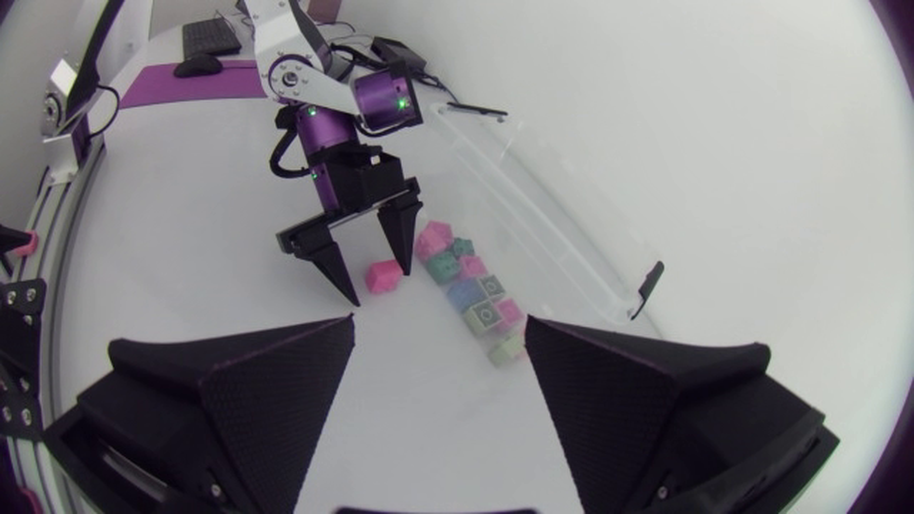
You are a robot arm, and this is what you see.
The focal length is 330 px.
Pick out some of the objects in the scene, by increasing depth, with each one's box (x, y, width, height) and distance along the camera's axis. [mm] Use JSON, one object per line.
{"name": "pink block", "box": [366, 260, 37, 34], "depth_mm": 332}
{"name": "green block", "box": [488, 334, 38, 33], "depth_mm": 356}
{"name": "green block", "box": [463, 300, 38, 36], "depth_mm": 369}
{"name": "blue block", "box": [447, 278, 40, 35], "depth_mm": 379}
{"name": "green block", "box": [426, 251, 35, 33], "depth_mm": 394}
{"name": "pink block", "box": [414, 221, 36, 42], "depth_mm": 397}
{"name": "green block", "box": [478, 276, 28, 24], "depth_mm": 404}
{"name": "pink block", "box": [496, 298, 28, 35], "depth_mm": 404}
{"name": "black computer mouse", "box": [173, 54, 50, 25], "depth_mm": 495}
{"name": "black keyboard", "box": [183, 19, 58, 41], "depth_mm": 637}

